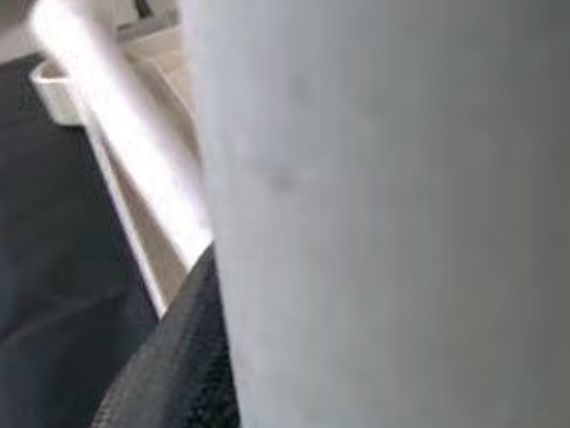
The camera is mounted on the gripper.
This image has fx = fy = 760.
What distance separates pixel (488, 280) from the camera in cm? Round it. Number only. 5
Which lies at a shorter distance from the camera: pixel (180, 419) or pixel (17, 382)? pixel (180, 419)
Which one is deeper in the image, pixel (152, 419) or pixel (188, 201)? pixel (188, 201)
